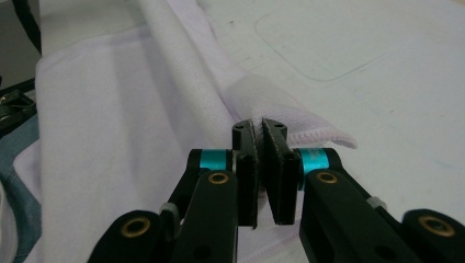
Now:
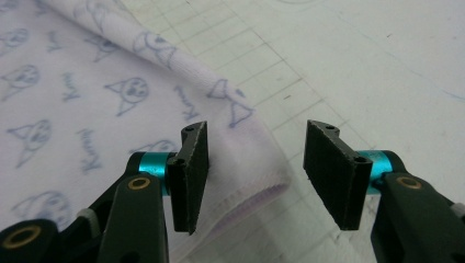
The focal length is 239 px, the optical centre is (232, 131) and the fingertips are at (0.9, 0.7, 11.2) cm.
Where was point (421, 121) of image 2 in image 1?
[413, 180]
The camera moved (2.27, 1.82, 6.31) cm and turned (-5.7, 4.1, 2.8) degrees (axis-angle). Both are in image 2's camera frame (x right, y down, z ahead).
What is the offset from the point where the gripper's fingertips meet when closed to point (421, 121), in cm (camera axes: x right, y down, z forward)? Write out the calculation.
In image 1: (413, 180)
Lens distortion: small
Corrected for the turn = (413, 180) rotated by (5.7, -4.1, -2.8) degrees = (387, 146)
Disparity in x = 387 − 421 = -34 px
Pixels from centre = 387 − 232 = 155 px
Depth = (focal length × move right − pixels from centre × move ahead) / disparity = (239 × 2.27 − 155 × 6.31) / (-34) = (542.53 − 978.05) / (-34) = -435.52 / (-34) = 12.8 cm
Right of the camera ≈ 10.3 cm
Down from the camera ≈ -0.5 cm
Offset = (right, down, depth) − fingertips = (10.3, -0.5, 12.8) − (0.9, 0.7, 11.2) = (9.4, -1.2, 1.6) cm
Between the fingers? no
